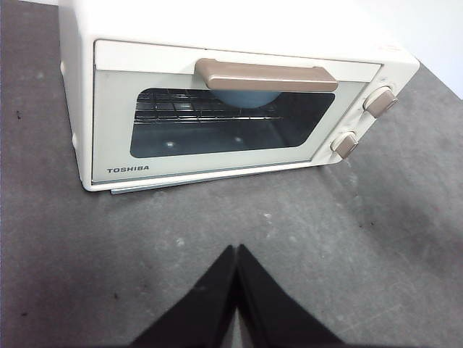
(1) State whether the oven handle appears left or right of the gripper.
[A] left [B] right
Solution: B
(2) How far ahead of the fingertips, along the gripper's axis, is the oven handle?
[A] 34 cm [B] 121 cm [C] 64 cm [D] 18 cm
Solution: D
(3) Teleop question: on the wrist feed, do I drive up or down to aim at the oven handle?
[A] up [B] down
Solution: A
